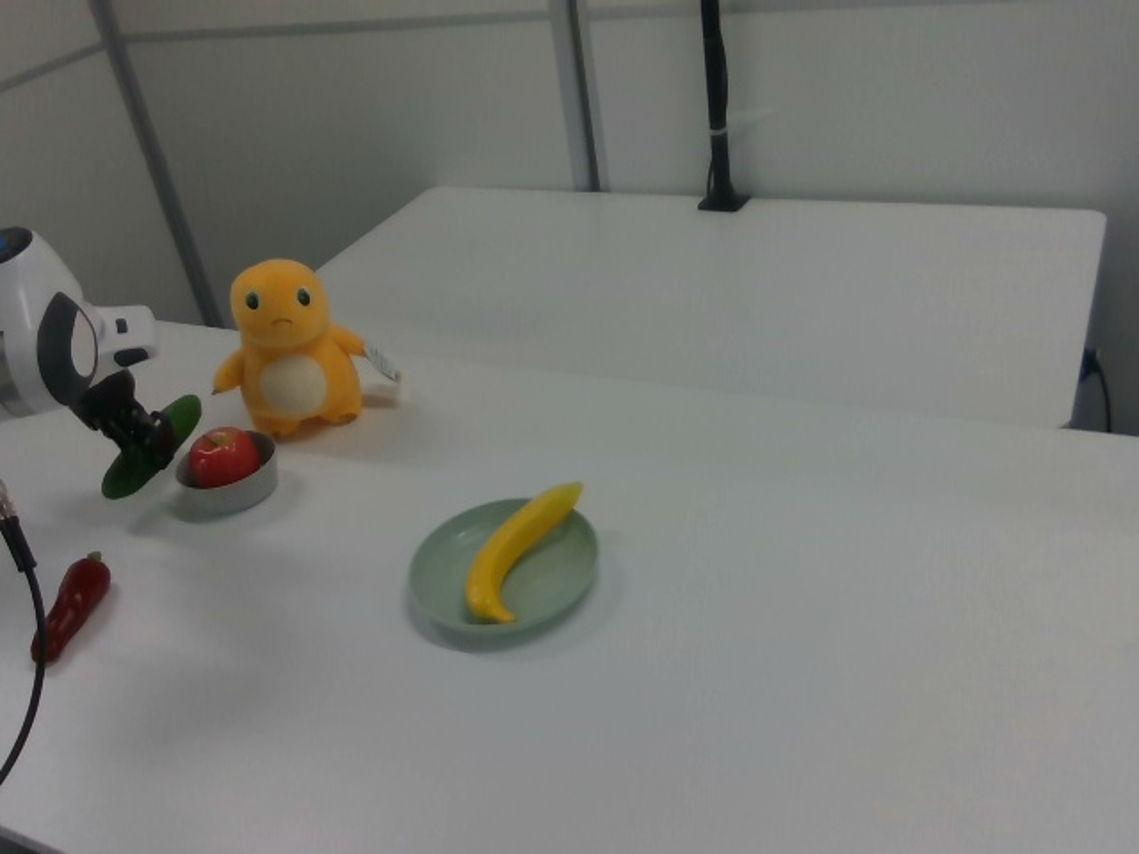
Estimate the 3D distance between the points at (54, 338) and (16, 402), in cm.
6.9
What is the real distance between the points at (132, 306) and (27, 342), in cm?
18.8
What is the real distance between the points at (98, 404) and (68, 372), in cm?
16.6
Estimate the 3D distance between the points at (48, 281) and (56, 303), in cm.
2.4
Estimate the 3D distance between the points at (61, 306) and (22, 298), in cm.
3.6
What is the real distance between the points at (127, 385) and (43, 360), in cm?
19.8
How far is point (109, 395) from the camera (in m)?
1.169
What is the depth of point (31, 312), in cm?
100.2
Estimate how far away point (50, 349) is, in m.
0.994
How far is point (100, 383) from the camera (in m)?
1.158
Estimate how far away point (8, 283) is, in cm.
100.1
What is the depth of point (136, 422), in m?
1.211
